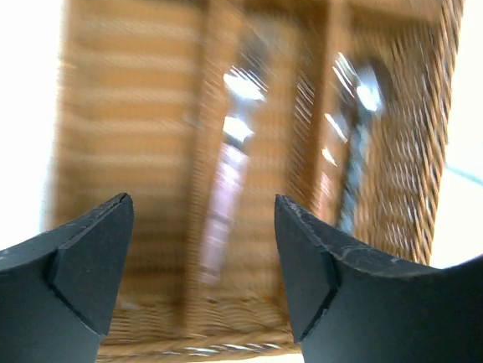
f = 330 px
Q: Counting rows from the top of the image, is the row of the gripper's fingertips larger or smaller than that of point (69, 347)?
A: Smaller
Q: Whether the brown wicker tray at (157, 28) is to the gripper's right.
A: No
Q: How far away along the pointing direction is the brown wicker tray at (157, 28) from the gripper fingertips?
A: 16.1 centimeters
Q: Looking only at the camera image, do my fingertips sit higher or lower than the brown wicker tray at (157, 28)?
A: Lower
